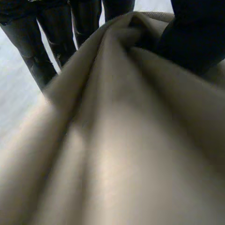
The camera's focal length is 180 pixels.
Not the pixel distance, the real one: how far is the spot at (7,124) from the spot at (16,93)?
roughly 100 millimetres

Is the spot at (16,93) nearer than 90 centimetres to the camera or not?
yes

